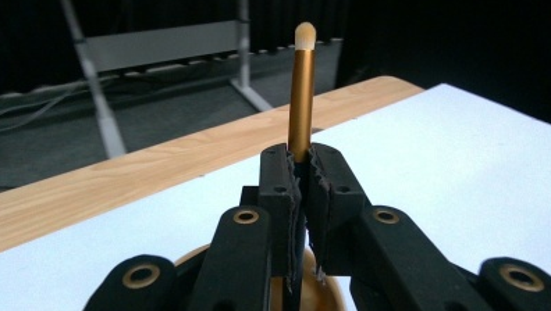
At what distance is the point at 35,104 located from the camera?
4.933 feet

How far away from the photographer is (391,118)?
0.377 m

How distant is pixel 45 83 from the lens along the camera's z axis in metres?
1.604

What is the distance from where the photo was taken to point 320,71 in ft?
6.579

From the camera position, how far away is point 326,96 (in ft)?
1.496

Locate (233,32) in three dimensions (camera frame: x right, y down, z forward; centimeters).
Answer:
(-21.5, -62.4, 152.5)

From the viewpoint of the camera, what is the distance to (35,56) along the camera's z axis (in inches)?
59.39

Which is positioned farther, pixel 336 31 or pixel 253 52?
pixel 336 31

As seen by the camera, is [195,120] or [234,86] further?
[234,86]

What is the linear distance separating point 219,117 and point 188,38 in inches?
15.66

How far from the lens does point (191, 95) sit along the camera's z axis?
1658 mm

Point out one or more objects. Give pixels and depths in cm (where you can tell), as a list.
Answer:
- tan pouch (323, 299): 10.4 cm
- gold-handled brush (299, 90)

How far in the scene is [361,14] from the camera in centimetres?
122.7

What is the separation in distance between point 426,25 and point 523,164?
3.299 feet

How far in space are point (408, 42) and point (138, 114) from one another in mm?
1263

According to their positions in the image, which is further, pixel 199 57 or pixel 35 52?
pixel 199 57

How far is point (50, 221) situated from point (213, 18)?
168.6 cm

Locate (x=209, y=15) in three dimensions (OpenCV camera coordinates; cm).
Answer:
(-37.0, -78.2, 167.9)
